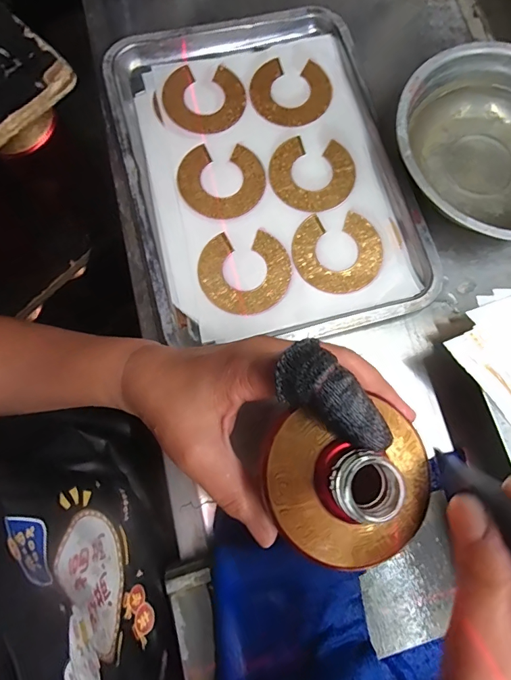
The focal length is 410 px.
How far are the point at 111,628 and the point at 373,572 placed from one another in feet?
0.632

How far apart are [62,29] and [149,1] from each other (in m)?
0.821

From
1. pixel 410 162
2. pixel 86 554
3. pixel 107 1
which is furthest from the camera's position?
pixel 107 1

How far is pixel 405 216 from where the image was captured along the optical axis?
1.279ft

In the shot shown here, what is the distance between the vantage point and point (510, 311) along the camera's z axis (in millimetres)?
320

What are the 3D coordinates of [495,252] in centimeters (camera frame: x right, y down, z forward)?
(23.7, -8.7, 39.4)

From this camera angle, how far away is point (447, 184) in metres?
0.401

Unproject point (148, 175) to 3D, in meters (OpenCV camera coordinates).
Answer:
(-0.100, -0.155, 0.385)

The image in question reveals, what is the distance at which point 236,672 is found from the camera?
0.297 metres

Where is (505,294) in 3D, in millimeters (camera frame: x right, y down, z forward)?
(200, -37, 320)

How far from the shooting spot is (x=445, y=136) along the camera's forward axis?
404 millimetres

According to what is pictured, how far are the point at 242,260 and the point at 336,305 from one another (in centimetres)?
9.7

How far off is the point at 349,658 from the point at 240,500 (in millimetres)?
177

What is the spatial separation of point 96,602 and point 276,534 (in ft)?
0.493

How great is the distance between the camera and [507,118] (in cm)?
40.2

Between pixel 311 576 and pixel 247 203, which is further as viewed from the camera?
pixel 247 203

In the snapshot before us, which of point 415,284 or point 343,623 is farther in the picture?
point 415,284

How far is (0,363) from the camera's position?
0.941ft

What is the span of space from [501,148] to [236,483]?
42.2 centimetres

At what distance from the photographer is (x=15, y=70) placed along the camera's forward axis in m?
0.335

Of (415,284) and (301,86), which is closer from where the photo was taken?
(415,284)

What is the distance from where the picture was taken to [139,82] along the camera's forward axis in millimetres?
417

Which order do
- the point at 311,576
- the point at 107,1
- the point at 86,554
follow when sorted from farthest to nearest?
the point at 107,1 → the point at 311,576 → the point at 86,554
